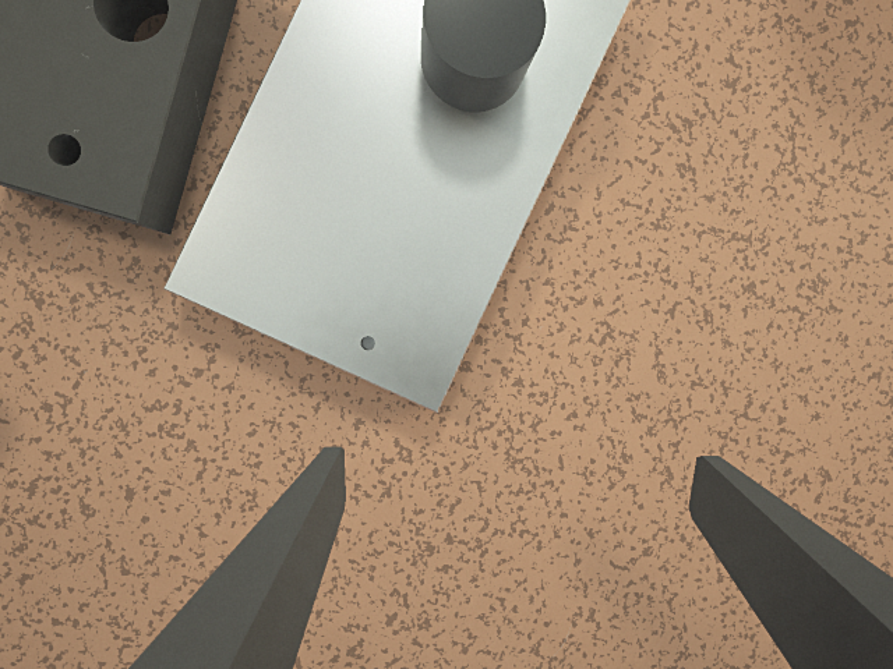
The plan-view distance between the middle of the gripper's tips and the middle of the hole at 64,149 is 5.7 inches.
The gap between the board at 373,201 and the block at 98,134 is 0.4 inches.
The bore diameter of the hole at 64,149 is 0.4 inches.
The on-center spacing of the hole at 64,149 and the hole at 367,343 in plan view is 4.0 inches.
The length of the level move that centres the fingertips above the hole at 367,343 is 1.6 inches.
